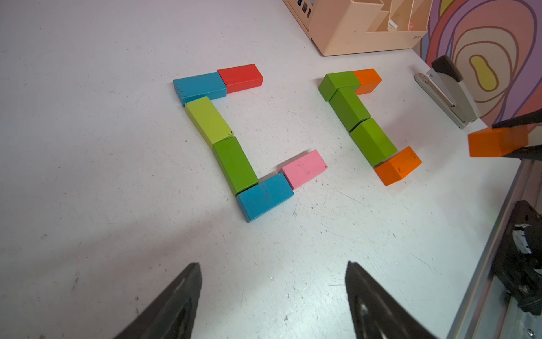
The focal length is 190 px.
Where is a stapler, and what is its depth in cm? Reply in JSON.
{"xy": [443, 84], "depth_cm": 41.7}
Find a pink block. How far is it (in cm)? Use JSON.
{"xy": [302, 170], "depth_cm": 23.6}
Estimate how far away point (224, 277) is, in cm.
17.9
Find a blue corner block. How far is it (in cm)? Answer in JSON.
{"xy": [271, 192], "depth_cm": 21.1}
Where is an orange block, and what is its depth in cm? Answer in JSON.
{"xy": [392, 171], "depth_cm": 27.0}
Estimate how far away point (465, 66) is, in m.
0.50
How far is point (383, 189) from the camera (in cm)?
28.1
